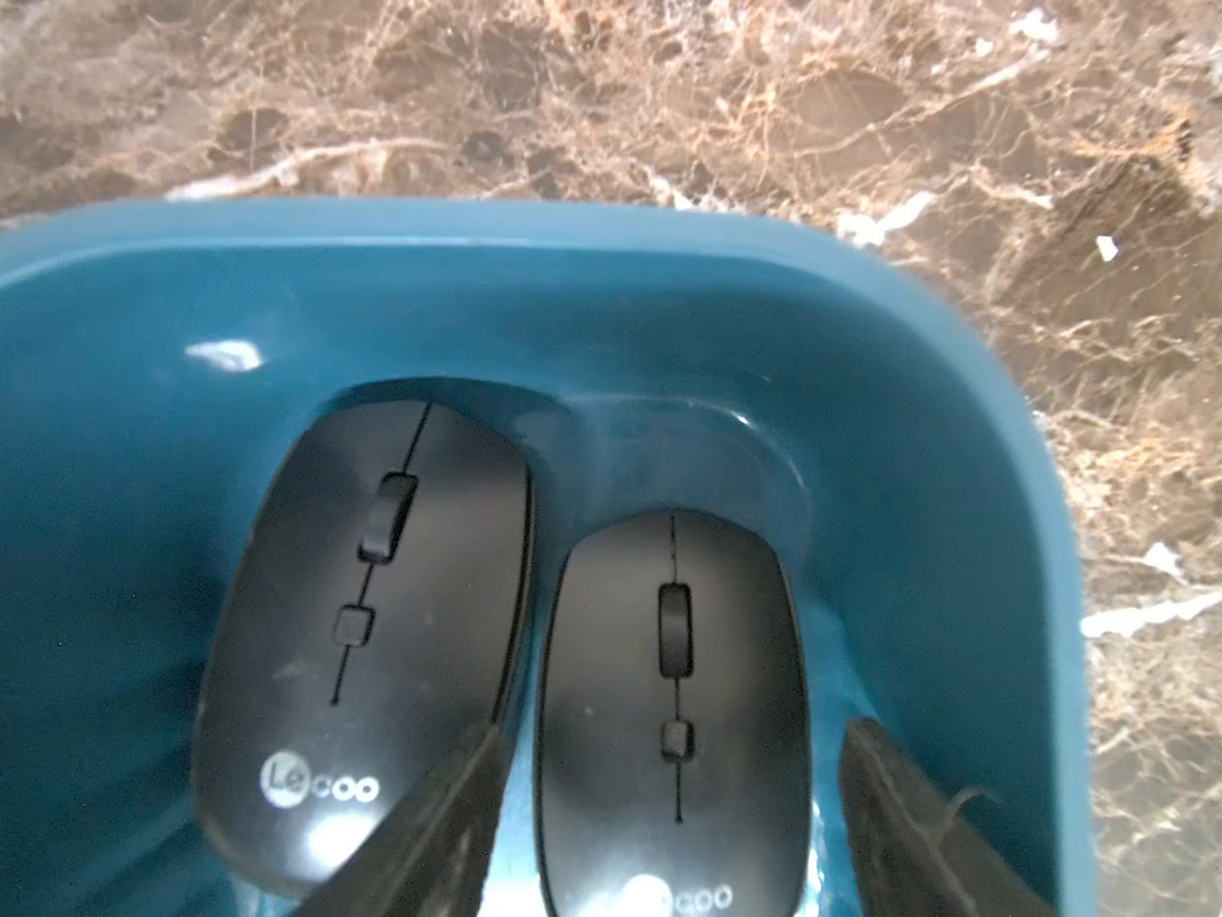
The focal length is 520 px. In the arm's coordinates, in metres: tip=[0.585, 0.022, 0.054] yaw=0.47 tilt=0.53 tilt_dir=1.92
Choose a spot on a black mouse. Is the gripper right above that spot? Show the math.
Black mouse: at (676, 695)
Going straight down, the gripper lands at: (672, 750)
Offset right in the picture ≈ 0.001 m
Offset up in the picture ≈ 0.008 m
Picture right, in the arm's axes = (cos(yaw), sin(yaw)) = (cos(0.47), sin(0.47)) = (0.892, 0.453)
Picture up, in the arm's axes = (-sin(yaw), cos(yaw)) = (-0.453, 0.892)
Move = offset right · picture right + offset up · picture up = 0.001 · (0.892, 0.453) + 0.008 · (-0.453, 0.892) = (-0.003, 0.008) m
New position = tip + move = (0.585, 0.022) + (-0.003, 0.008) = (0.582, 0.030) m
Length of the move = √((-0.003)² + 0.008²) = 0.009 m
Lined up (within 0.02 m)? 0.009 < 0.02, so yes
